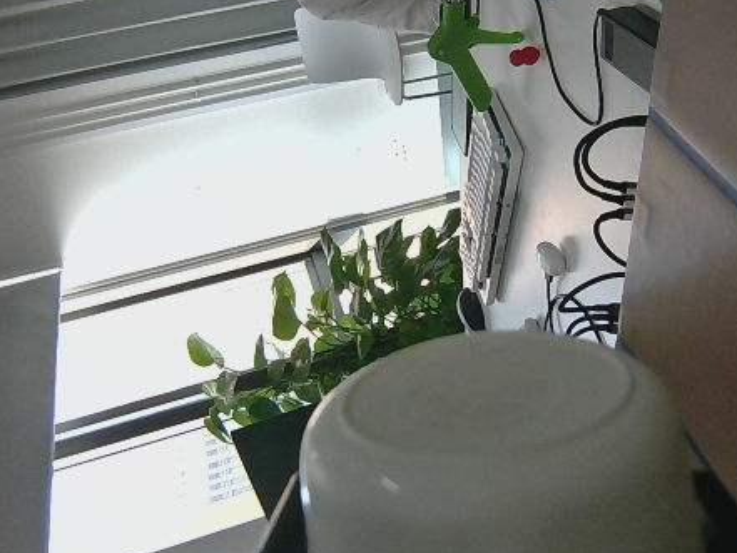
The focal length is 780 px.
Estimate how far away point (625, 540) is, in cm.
10.1
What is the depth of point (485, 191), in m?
1.16
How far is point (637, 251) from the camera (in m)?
0.63
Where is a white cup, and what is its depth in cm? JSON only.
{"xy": [500, 492], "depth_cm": 9.7}
